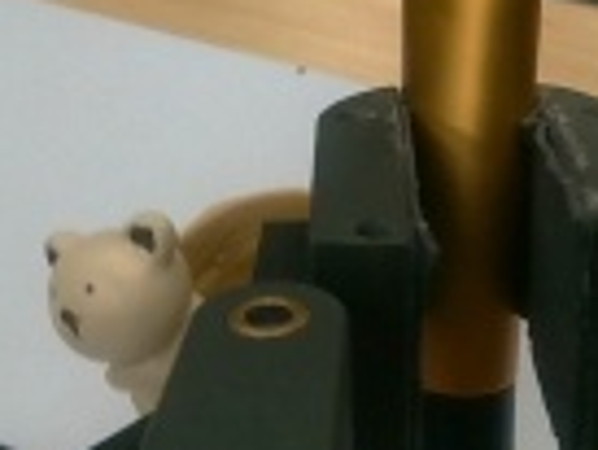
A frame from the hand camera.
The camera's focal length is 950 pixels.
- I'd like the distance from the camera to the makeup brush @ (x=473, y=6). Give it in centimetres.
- Close to 8 centimetres.
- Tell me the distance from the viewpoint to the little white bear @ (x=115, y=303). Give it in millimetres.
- 178 millimetres or so.
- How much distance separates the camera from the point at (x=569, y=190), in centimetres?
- The camera is 8 centimetres from the point at (x=569, y=190).
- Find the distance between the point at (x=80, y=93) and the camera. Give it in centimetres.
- Close to 38 centimetres.
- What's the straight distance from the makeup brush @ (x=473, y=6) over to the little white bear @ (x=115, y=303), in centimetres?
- Roughly 11 centimetres in a straight line.
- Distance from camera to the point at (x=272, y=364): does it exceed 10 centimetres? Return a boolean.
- False
